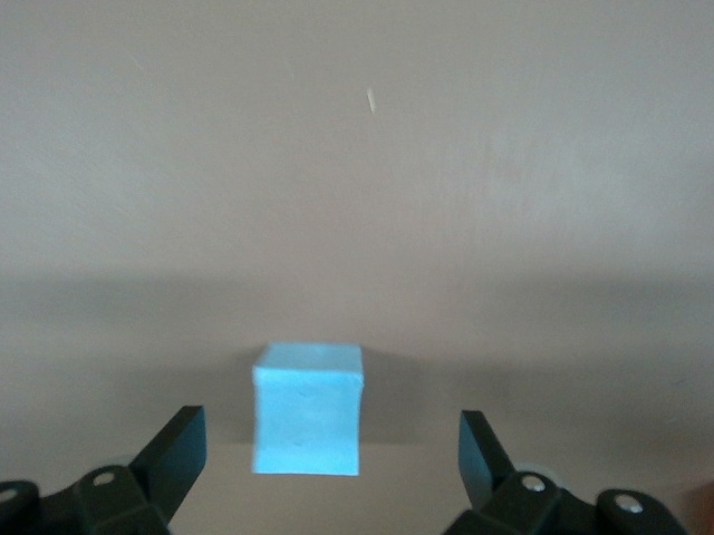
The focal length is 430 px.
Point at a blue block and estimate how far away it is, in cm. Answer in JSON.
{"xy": [307, 408], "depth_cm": 23.8}
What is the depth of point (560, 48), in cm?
27.0
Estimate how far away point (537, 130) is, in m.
0.277
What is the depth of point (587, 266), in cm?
28.3
